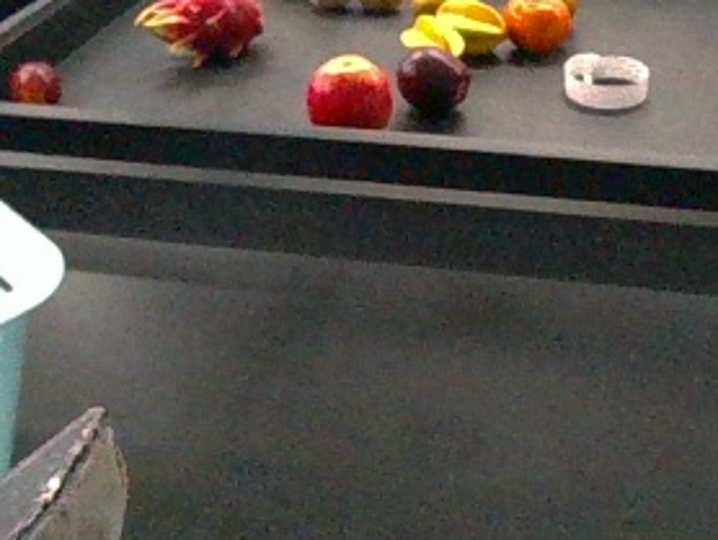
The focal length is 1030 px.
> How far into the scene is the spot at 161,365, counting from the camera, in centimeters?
81 cm.
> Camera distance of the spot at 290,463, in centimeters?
72 cm.
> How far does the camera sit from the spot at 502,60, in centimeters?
124 cm.
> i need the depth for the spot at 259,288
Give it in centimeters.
89 cm.
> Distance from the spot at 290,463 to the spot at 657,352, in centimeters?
29 cm.
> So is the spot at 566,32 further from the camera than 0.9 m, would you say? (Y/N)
Y.
